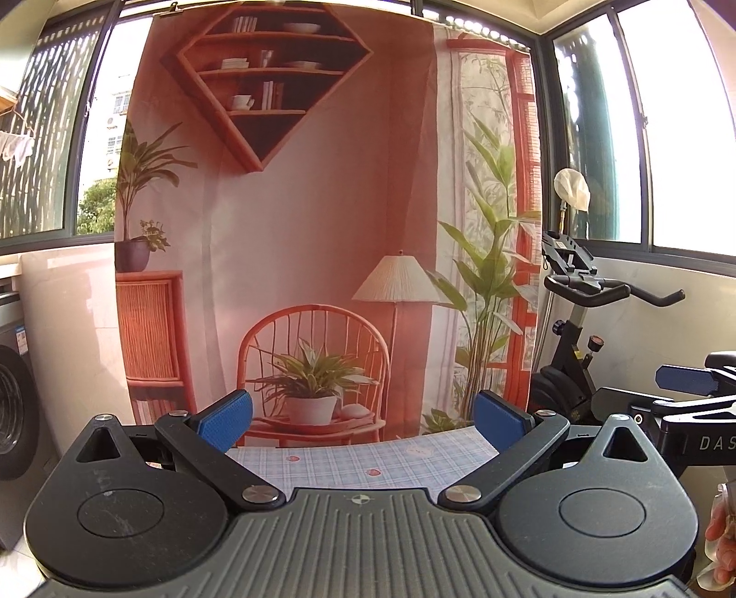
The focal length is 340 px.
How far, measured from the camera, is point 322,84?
0.79m

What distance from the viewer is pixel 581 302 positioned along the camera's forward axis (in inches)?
31.47

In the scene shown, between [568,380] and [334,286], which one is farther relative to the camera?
[568,380]

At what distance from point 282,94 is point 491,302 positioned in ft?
2.87

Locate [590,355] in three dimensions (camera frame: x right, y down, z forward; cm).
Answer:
(79.5, 17.3, 99.0)

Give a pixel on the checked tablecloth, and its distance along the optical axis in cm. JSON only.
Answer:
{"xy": [364, 460], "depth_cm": 77.3}

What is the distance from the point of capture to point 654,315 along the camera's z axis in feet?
3.10

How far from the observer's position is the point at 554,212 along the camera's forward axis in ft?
5.09

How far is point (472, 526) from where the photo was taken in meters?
0.05

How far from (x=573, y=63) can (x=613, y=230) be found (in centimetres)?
101.0

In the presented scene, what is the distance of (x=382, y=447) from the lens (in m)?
0.83

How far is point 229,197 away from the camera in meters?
0.79

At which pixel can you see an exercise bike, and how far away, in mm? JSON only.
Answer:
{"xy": [570, 342], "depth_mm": 1071}

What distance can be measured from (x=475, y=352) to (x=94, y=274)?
1389mm

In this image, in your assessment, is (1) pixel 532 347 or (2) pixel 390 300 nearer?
(2) pixel 390 300

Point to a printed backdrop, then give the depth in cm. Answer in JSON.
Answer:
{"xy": [295, 230], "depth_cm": 84.5}

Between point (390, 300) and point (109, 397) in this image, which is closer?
point (390, 300)

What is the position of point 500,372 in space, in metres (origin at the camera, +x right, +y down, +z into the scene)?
(0.472, 0.230, 1.086)

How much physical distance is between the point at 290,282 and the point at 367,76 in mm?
626

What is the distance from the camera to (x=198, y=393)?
2.809ft
